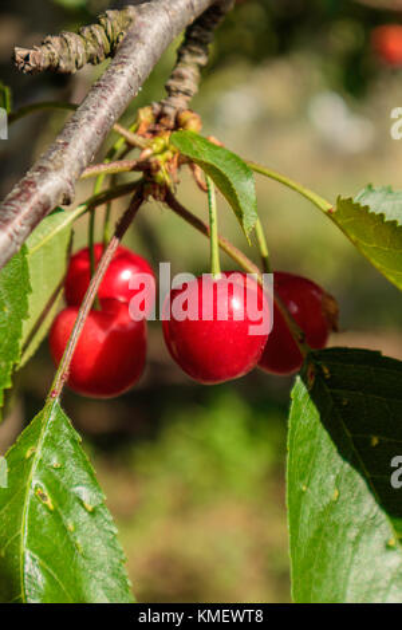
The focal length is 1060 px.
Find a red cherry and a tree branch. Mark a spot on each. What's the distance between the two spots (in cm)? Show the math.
Red cherry: at (216, 333), depth ~ 21.0 cm
Tree branch: at (77, 46), depth ~ 18.6 cm
Gap across the image ~ 5.6 cm
Depth gap = 21.0 - 18.6 = 2.4 cm
Total distance = sqrt(gap across the image**2 + depth gap**2) = sqrt(5.6**2 + 2.4**2) = 6.1 cm
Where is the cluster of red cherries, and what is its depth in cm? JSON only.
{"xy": [186, 335], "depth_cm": 21.1}
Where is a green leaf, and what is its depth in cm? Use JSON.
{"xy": [46, 276], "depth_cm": 23.5}
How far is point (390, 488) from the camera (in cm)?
19.8
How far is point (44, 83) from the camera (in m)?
0.303
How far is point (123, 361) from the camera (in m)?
0.231
